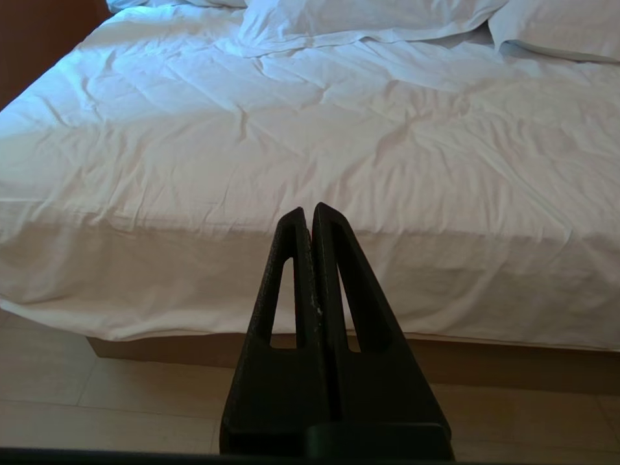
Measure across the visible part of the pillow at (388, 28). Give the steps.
True size ~ 60.2 cm
Edges: (240, 28), (475, 28)
Size in the image = 475 - 240 = 235 px
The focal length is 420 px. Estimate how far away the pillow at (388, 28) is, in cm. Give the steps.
Distance = focal length * true size / size in the image = 420 * 60.2 / 235 = 107.6 cm
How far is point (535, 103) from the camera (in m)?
0.82
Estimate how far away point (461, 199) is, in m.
0.63
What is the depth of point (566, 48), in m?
0.94
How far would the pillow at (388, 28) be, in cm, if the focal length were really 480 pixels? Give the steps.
Distance = focal length * true size / size in the image = 480 * 60.2 / 235 = 123.0 cm
